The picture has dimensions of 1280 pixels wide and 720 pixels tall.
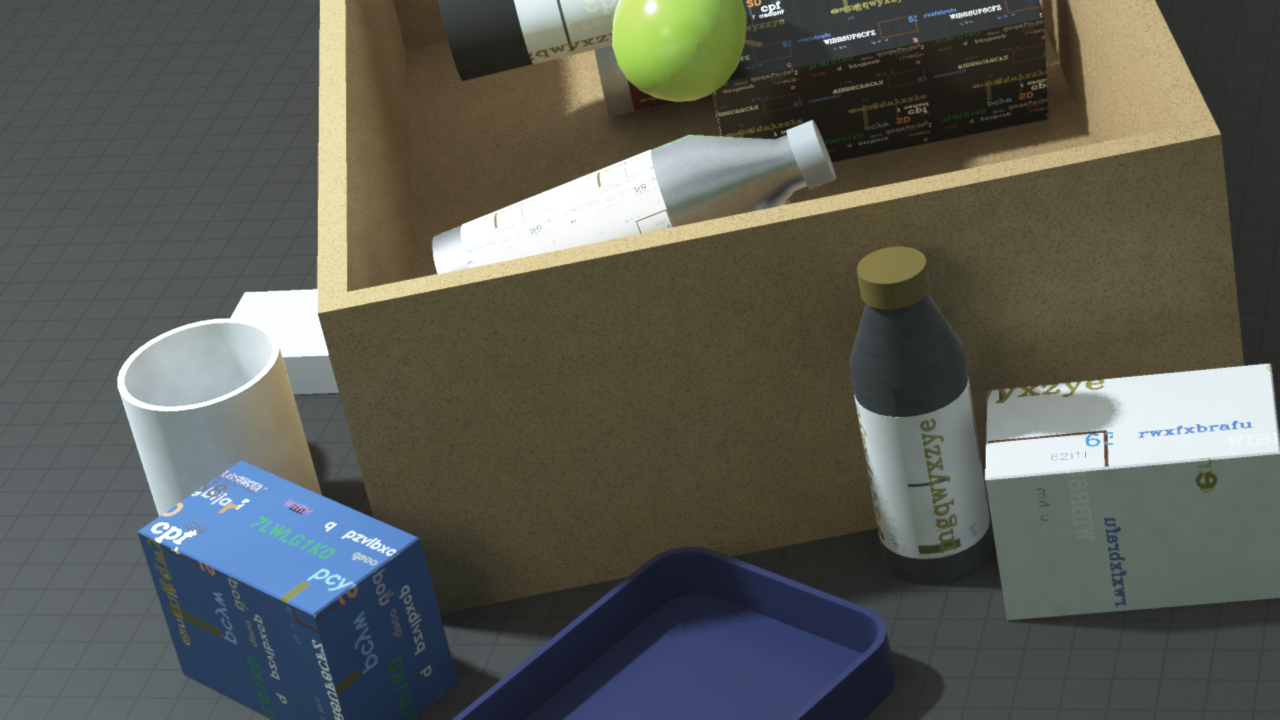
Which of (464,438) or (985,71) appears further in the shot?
(985,71)

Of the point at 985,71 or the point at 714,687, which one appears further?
the point at 985,71

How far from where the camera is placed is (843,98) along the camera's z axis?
1.767 meters

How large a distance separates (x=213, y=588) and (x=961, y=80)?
21.23 inches

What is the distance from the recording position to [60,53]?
2.119 meters

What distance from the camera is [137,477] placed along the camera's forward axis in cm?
167.4

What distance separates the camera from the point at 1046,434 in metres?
1.425

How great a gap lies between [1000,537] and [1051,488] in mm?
34

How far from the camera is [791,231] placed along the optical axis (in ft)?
4.712

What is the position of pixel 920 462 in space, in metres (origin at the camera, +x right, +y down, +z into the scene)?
(0.123, 0.045, 1.442)

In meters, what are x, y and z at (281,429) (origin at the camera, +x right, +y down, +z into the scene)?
(-0.170, 0.033, 1.561)

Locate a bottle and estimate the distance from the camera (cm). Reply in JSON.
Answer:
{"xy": [917, 426], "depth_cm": 143.1}

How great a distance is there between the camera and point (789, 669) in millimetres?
1440

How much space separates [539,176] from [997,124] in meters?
0.259

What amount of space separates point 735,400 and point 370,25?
440mm

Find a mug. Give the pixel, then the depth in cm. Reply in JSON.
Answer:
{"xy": [219, 424], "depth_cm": 153.7}

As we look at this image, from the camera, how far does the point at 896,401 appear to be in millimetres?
1426

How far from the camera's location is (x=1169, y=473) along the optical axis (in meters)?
1.394

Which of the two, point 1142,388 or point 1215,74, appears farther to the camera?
point 1215,74
